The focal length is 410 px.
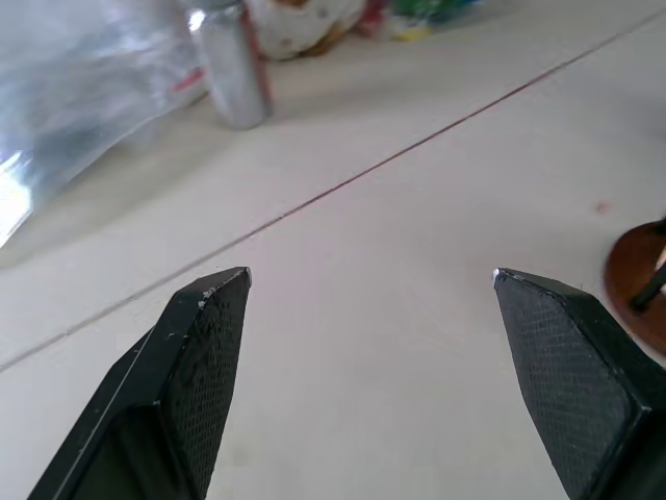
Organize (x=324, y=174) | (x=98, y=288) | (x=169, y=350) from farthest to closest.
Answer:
(x=324, y=174) > (x=98, y=288) > (x=169, y=350)

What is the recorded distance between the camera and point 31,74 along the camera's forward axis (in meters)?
0.324

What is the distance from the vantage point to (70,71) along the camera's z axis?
12.95 inches

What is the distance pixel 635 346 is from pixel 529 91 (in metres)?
0.361

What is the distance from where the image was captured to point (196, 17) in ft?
1.002

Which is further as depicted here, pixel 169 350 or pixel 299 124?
pixel 299 124

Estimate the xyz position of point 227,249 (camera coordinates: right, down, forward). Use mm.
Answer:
(-70, -1, 275)

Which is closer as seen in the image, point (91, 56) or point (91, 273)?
point (91, 273)

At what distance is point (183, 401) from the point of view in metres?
0.063

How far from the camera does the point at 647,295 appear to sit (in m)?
0.204

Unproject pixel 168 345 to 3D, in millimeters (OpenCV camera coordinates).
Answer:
(-26, 15, 64)

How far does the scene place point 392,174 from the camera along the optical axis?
1.006ft

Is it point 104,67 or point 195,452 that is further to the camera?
point 104,67

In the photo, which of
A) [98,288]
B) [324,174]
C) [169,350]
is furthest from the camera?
[324,174]

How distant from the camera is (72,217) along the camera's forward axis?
1.026 feet

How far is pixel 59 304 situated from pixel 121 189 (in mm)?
110

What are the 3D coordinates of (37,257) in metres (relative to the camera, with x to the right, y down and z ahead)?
(-0.208, 0.005, 0.287)

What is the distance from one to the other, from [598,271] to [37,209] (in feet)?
1.294

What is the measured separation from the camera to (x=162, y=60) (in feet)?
1.142

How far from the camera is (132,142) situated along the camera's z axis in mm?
368

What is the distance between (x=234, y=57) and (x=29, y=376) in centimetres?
25.7

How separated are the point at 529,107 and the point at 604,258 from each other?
16.7 centimetres
